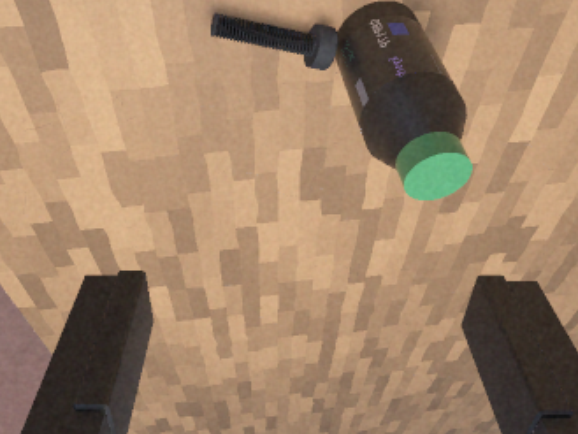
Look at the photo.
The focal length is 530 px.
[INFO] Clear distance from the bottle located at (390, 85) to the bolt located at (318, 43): 0.5 cm
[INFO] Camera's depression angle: 39 deg
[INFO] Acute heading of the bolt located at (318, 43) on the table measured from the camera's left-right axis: 19 deg
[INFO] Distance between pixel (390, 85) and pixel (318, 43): 5.3 cm
